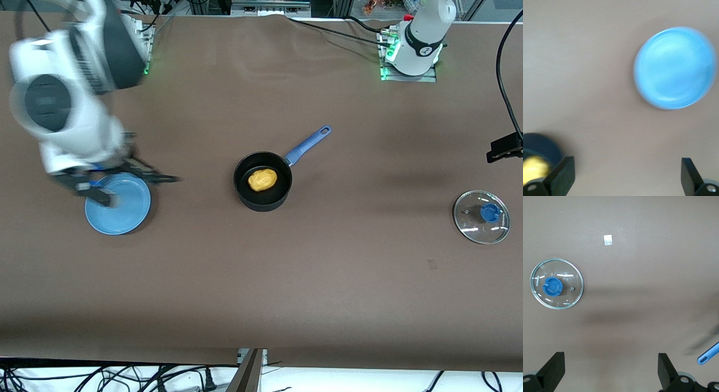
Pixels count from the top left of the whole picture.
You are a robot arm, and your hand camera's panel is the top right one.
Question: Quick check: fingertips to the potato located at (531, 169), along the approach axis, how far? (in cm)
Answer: 24.8

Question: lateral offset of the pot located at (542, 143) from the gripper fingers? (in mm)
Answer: left: 230

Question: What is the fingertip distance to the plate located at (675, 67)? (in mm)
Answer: 339

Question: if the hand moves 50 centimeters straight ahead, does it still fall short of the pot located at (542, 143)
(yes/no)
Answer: No

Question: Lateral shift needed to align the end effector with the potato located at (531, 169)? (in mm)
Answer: left: 247

